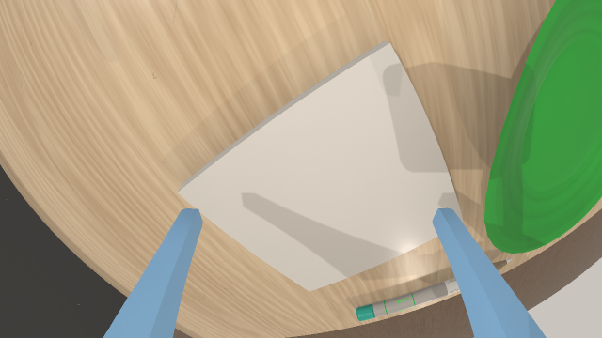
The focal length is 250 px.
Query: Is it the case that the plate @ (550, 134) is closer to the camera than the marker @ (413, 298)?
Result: Yes.
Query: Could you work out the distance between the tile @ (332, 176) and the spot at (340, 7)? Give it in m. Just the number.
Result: 0.06
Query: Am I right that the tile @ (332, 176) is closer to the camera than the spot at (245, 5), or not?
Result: No.
